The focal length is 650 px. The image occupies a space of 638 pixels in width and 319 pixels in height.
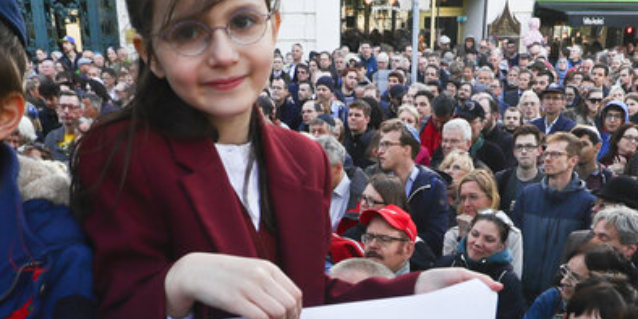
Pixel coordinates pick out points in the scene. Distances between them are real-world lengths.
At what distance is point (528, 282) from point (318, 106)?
3.88 m

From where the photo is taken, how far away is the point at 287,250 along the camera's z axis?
1.13m

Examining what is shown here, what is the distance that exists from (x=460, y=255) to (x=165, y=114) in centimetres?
313

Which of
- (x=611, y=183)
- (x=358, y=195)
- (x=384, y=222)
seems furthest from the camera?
(x=358, y=195)

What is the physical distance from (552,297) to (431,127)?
434 centimetres

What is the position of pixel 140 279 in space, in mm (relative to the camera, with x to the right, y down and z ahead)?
(-275, 183, 956)

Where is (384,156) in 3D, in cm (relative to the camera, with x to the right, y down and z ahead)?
(47, -1, 504)

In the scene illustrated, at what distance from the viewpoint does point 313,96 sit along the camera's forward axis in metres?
9.79

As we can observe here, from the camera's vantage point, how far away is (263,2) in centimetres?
109

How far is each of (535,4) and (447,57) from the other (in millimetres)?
8724

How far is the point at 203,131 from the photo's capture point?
1.08 meters

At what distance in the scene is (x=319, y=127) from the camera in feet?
20.5

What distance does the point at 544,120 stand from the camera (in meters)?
7.84

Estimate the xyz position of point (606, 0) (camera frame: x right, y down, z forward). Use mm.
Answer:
(10176, -5604, 26254)

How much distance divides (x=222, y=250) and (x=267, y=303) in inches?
6.7

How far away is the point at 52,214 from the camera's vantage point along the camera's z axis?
3.42 ft

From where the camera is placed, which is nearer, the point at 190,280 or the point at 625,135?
the point at 190,280

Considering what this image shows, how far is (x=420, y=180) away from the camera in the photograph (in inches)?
199

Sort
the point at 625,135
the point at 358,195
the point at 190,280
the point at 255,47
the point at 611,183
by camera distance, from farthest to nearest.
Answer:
the point at 625,135, the point at 358,195, the point at 611,183, the point at 255,47, the point at 190,280

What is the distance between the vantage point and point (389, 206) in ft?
12.6

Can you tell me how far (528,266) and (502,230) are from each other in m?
0.93

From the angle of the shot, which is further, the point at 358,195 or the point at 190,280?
the point at 358,195
